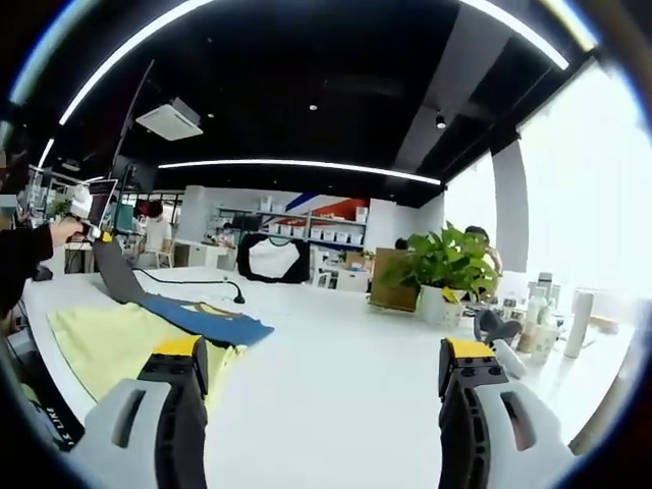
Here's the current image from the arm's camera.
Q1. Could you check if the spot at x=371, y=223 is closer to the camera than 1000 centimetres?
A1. Yes.

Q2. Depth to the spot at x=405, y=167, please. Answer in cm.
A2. 374.1 centimetres.

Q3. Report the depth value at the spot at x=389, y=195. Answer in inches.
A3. 212.0 inches.

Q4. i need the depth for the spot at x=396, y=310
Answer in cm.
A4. 81.9 centimetres.

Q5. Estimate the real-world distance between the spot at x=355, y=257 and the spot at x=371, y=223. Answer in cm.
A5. 225.8 centimetres.

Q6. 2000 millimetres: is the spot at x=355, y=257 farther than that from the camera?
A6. Yes.

